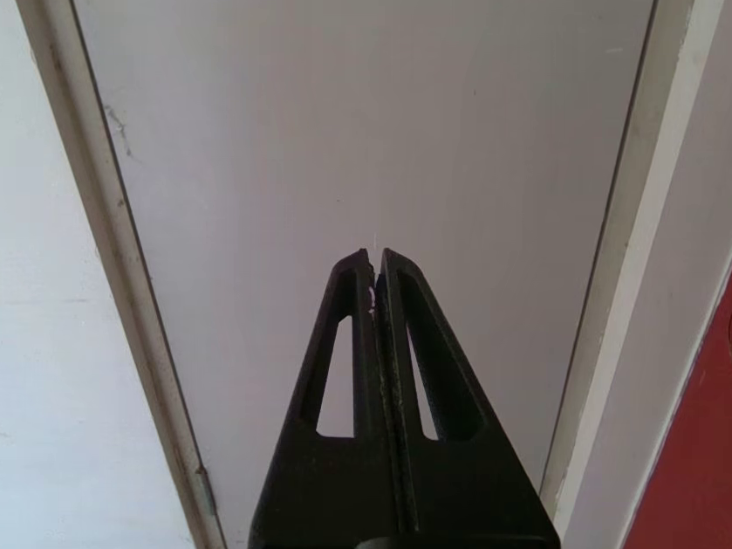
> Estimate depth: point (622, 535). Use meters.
The camera is separated from point (622, 535) by 0.864 m.
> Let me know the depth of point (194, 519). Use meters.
The camera is separated from point (194, 519) by 0.862 m.
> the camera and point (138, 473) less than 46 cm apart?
Nope
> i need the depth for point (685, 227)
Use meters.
The z-distance from the camera to point (685, 227) is 0.594 m.
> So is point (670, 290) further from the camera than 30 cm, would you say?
Yep
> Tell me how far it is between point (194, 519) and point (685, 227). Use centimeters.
The estimated distance from point (685, 227) to point (194, 519) is 78.2 cm.
